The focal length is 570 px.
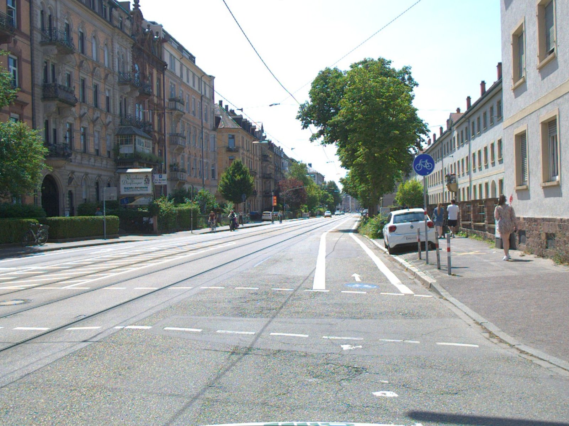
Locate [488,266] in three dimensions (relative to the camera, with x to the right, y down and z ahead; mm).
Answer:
(4881, 1227, 13795)

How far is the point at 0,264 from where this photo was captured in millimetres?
19581

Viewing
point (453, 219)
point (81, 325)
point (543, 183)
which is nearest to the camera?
point (81, 325)

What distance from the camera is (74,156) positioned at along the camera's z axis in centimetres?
4288

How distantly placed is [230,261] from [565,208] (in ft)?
31.6

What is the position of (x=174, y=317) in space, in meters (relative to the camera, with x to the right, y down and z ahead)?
(-1.63, 1.47, 8.45)

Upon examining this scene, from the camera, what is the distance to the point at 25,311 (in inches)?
378

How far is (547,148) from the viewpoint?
50.3 feet

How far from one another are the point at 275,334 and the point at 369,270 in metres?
7.97

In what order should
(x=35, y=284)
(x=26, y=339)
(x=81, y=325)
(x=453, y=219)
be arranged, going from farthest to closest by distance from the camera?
(x=453, y=219) > (x=35, y=284) > (x=81, y=325) > (x=26, y=339)

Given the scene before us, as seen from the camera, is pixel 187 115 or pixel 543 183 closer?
pixel 543 183

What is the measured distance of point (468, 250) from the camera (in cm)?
1814

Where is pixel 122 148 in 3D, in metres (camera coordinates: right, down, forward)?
(-14.16, -5.38, 49.94)

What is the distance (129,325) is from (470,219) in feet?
68.7

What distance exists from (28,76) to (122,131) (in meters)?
13.6

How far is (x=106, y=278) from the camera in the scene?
1425 cm

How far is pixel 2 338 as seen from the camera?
739 centimetres

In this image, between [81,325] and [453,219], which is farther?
[453,219]

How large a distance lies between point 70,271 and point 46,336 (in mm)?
9268

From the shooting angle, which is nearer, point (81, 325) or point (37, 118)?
point (81, 325)

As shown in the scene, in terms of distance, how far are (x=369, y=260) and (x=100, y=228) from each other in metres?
21.7

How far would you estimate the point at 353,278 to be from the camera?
13380 millimetres

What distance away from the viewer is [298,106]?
46.6 meters
